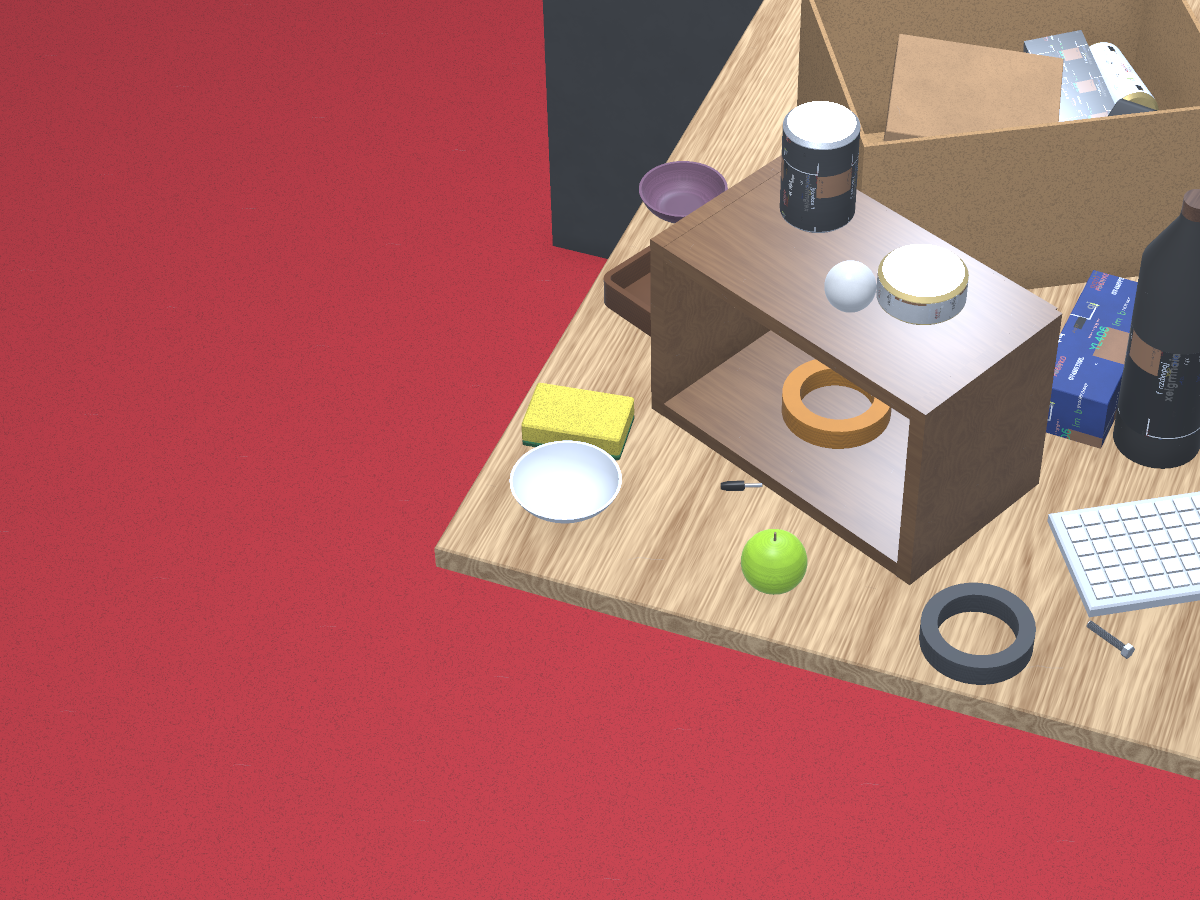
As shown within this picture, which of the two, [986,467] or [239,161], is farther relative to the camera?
[239,161]

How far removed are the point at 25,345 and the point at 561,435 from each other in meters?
1.743

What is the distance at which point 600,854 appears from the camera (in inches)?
134.34

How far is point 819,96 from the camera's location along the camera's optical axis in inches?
112.27

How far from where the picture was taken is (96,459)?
12.987 feet

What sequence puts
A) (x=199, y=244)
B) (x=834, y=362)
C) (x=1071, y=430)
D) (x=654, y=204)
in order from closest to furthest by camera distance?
(x=834, y=362) < (x=1071, y=430) < (x=654, y=204) < (x=199, y=244)

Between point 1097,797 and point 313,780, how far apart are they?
104.3cm

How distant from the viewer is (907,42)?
2.831 m

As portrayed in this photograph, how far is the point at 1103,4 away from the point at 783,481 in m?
0.744

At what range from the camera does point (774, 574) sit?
247.7 centimetres

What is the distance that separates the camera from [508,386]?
13.312 feet

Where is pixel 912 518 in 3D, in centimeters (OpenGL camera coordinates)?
(29.4, -6.4, -246.1)

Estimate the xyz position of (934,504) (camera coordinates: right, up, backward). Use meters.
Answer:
(0.316, -0.051, -2.470)

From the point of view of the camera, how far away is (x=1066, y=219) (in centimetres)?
276.7

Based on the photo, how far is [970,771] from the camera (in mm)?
3499

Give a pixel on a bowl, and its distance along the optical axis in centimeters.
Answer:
(565, 481), 262.6 centimeters

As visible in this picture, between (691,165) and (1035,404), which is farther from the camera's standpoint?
(691,165)

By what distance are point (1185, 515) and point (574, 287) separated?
1.804 metres
